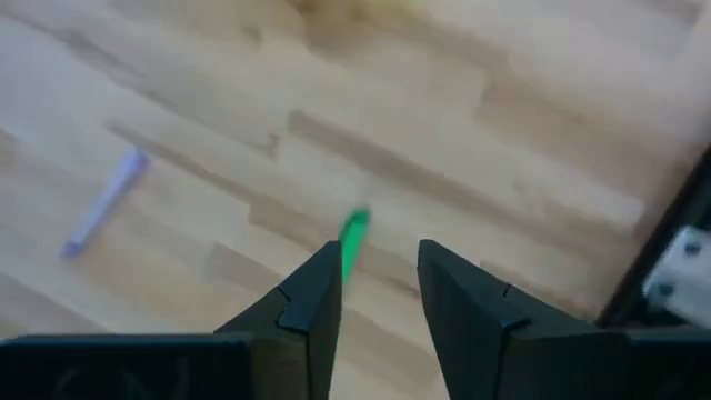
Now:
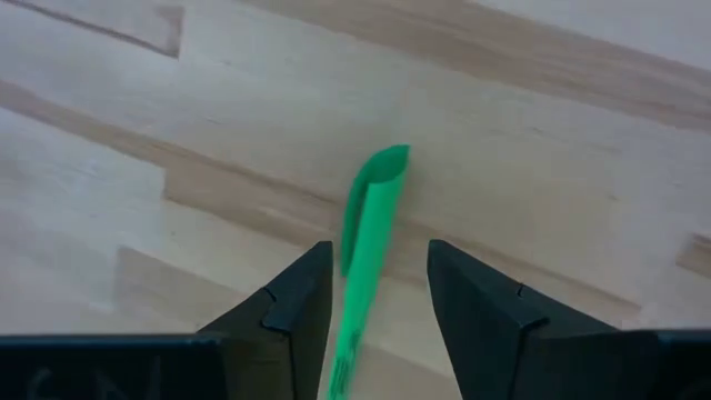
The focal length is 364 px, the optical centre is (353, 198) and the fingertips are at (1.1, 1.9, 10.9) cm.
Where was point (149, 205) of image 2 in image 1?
[238, 222]
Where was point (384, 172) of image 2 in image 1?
[360, 219]
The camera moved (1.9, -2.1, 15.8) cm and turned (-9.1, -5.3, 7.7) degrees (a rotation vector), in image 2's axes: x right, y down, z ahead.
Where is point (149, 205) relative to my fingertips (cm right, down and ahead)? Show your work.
Match in image 1: (238, 222)
Lens distortion: small
Corrected for the turn = (238, 222) rotated by (9.1, 5.3, -7.7) degrees = (274, 177)
Shift in x = 274 − 149 = 125 px
Pixels from centre = 274 − 353 = -79 px
Depth = (focal length × move right − pixels from centre × move ahead) ÷ shift = (364 × 1.9 − (-79) × 15.8) ÷ 125 = (691.6 − (-1248.2)) ÷ 125 = 1939.8 ÷ 125 = 15.5 cm
Right of the camera = (x − centre x) × depth ÷ focal length = (149 − 353) × 15.5 ÷ 364 = -8.7 cm
Down from the camera = (y − centre y) × depth ÷ focal length = (205 − 198) × 15.5 ÷ 364 = 0.3 cm
From the fingertips = (right, down, depth) − fingertips = (-8.7, 0.3, 15.5) − (1.1, 1.9, 10.9) = (-9.8, -1.6, 4.6) cm
Between the fingers? no
